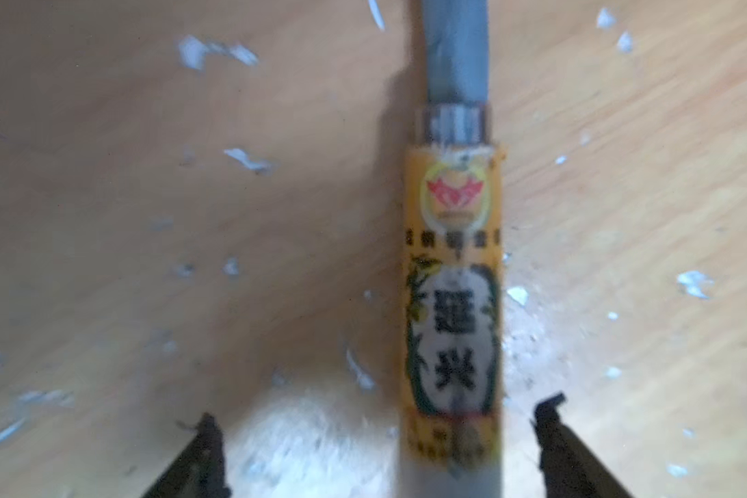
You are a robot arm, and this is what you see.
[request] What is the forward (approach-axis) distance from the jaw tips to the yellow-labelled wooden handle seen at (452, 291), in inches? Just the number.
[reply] 0.4
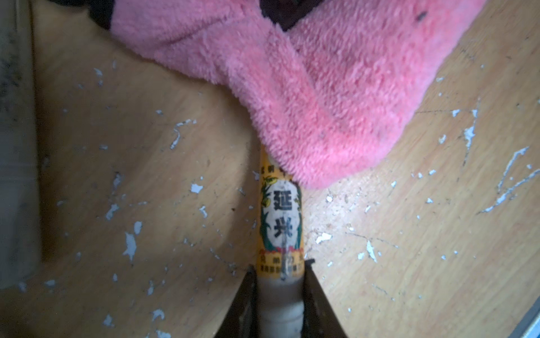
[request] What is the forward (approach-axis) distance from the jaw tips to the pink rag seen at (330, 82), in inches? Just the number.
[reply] 1.3
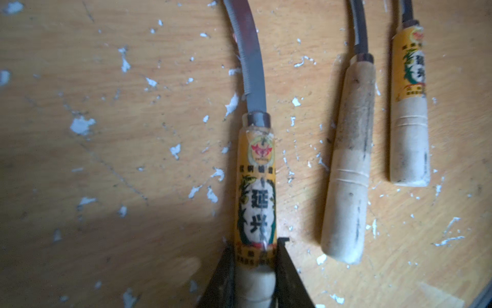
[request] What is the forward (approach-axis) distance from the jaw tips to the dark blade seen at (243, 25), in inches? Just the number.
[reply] 2.1
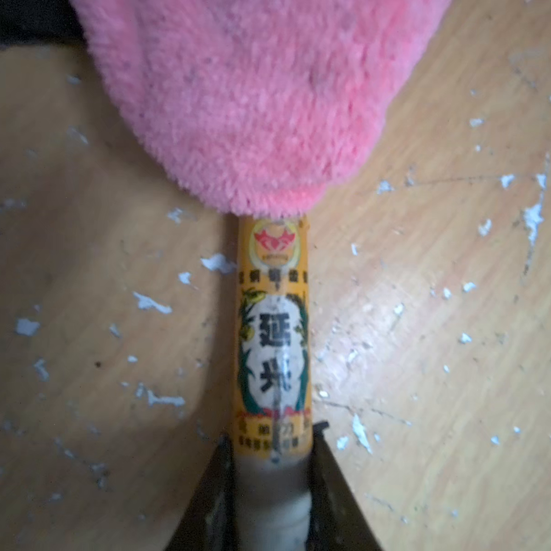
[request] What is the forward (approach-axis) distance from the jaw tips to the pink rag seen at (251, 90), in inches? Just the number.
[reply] 0.8
